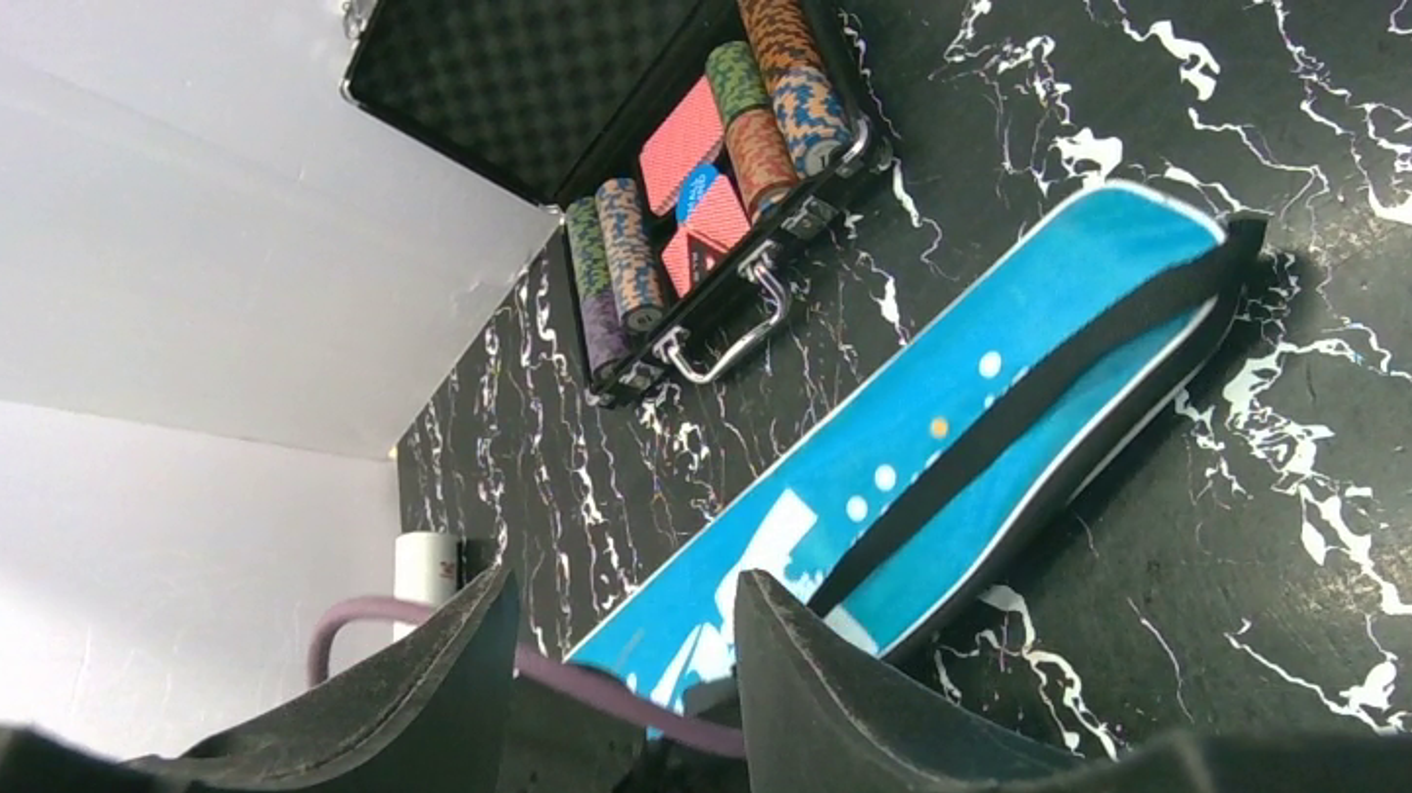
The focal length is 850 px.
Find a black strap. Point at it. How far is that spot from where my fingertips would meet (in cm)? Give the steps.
Where the fingertips would meet: at (624, 592), depth ≈ 14.9 cm
Black strap: at (1205, 279), depth ≈ 31.7 cm
Ahead = object depth − fingertip depth = 31.7 − 14.9 = 16.8 cm
Right of the fingertips ≈ 21.8 cm
Down from the fingertips ≈ -9.6 cm
Distance = √(ahead² + right² + down²) = √(16.8² + 21.8² + (-9.6)²) = 29.1 cm
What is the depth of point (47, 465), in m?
0.92
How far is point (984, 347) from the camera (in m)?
0.40
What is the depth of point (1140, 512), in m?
0.36
